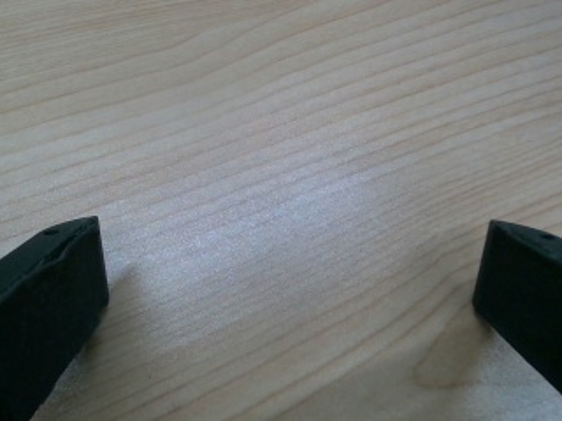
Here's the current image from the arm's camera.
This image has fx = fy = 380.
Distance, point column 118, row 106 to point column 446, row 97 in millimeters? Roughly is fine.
approximately 110 millimetres
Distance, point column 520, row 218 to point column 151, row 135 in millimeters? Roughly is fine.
approximately 114 millimetres
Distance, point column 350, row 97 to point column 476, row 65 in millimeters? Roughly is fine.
approximately 48 millimetres
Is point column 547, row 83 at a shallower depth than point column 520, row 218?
nope
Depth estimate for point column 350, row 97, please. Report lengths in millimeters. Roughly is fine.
approximately 130 millimetres
